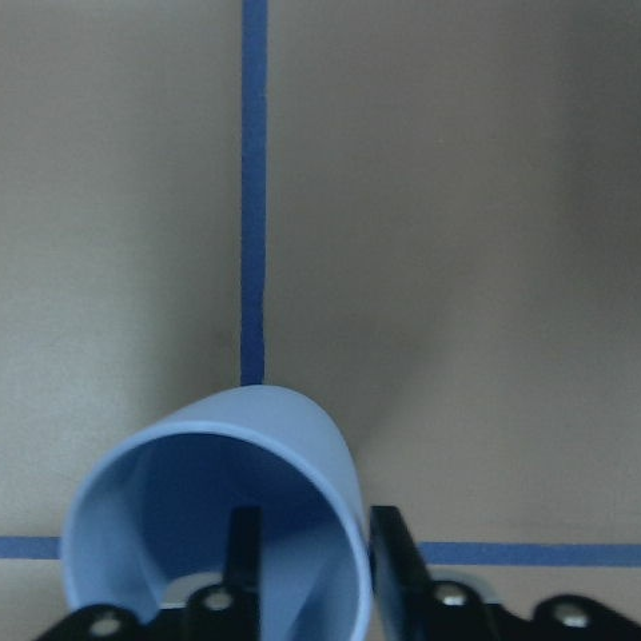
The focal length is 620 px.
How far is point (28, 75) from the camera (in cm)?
25.4
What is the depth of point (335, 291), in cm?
25.9
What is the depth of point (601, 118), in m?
0.25
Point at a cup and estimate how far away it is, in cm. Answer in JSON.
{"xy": [146, 526], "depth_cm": 19.6}
